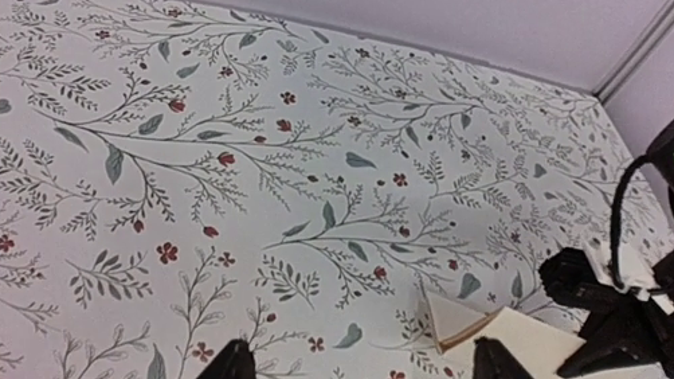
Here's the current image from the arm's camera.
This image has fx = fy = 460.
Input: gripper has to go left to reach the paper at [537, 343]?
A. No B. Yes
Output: A. No
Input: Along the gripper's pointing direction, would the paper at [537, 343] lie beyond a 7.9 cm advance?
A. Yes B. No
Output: A. Yes
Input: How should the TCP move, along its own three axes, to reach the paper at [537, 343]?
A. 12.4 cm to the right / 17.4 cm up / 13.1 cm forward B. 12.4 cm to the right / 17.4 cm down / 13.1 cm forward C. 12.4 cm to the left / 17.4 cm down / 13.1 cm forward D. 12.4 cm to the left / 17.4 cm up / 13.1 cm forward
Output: B. 12.4 cm to the right / 17.4 cm down / 13.1 cm forward
